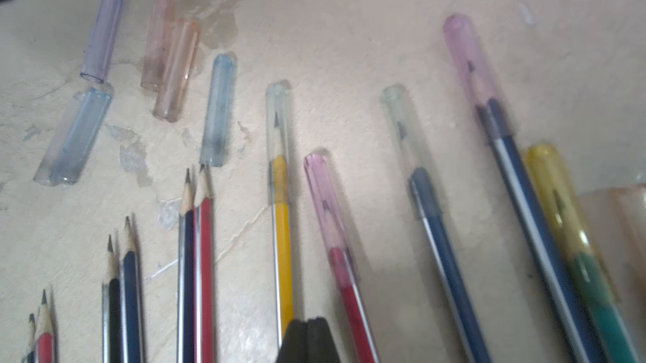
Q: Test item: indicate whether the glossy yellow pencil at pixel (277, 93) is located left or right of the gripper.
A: left
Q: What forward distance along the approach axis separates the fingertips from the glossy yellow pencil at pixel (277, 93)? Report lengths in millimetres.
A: 73
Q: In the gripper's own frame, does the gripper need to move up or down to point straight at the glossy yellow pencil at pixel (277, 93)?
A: up
